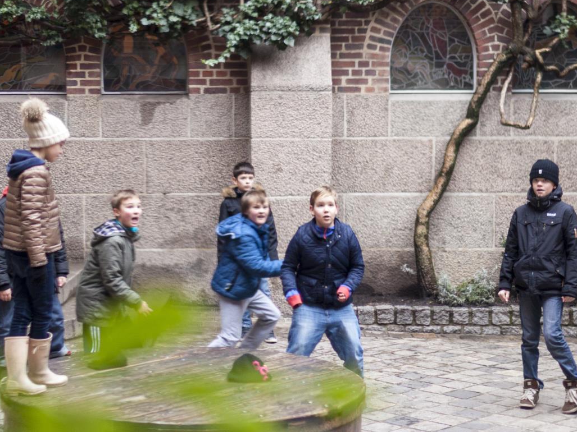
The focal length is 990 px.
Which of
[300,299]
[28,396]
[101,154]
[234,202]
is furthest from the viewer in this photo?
[101,154]

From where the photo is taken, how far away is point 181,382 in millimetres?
1538

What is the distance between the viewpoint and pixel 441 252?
9.83 metres

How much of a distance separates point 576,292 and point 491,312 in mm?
2765

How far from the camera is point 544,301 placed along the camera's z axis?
6.50m

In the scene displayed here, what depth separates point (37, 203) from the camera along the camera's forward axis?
5.21m

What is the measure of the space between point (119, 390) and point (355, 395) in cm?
130

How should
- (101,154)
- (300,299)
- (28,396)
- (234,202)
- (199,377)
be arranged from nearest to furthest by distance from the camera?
1. (199,377)
2. (28,396)
3. (300,299)
4. (234,202)
5. (101,154)

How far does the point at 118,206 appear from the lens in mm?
5711

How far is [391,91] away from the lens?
980 centimetres

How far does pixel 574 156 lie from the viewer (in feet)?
31.3

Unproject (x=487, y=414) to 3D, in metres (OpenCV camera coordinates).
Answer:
(1.29, 1.28, 6.41)

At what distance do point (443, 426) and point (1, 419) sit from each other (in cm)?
510

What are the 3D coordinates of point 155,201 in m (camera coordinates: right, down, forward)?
(-1.32, -0.15, 9.69)

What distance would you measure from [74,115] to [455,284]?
4.10m

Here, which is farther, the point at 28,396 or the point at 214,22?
the point at 214,22

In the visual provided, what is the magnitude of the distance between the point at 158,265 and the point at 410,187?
2599 millimetres

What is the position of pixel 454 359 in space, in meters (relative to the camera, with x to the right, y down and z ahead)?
(1.34, 1.17, 8.04)

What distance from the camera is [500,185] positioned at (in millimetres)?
9818

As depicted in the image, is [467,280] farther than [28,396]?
Yes

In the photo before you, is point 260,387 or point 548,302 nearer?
point 260,387

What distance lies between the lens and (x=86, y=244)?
968cm

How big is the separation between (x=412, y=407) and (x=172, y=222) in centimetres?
394
